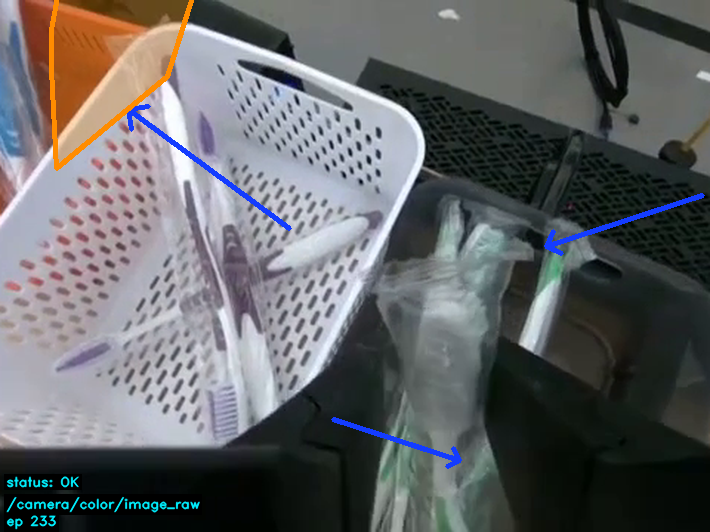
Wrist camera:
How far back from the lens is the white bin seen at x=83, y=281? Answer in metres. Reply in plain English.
That's 0.253 meters.

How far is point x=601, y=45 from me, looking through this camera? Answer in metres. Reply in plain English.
Around 1.239 meters.

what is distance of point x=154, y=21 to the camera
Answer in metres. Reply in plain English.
About 0.319 meters.

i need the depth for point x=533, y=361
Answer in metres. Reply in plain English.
Estimated at 0.085 meters.

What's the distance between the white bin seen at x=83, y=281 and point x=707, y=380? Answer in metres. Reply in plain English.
They're about 0.301 meters apart.

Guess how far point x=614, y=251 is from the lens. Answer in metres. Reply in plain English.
0.190 meters.

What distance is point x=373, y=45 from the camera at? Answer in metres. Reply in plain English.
About 1.330 meters.

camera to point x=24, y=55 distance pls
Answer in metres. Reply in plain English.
0.270 meters.

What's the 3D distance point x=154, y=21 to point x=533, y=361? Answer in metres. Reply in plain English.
Best guess: 0.335 meters.

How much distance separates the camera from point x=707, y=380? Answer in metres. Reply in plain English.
The depth is 0.200 meters.

